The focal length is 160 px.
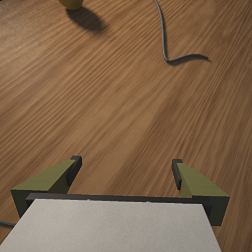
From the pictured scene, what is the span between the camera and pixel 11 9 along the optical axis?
34.1cm

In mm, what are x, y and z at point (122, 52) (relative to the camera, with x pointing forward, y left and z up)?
(339, 5, 150)

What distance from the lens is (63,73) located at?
11.81 inches

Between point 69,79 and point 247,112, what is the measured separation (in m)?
0.359

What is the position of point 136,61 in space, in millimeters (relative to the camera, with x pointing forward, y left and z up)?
(335, -22, 131)

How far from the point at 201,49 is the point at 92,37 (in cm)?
25.0

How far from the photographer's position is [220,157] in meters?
0.277

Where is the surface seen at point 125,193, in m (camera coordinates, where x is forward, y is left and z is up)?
(0.235, 0.001, -0.097)

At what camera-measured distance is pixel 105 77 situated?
31.0cm

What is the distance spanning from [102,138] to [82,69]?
5.48 inches

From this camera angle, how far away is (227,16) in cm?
45.2

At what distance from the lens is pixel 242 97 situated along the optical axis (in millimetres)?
339

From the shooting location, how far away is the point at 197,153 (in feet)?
0.899

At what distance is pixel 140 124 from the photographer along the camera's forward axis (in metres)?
0.281

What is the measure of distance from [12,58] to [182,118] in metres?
0.316

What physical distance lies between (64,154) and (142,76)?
20.0 centimetres

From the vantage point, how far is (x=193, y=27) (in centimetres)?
40.8

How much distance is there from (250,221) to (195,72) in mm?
290
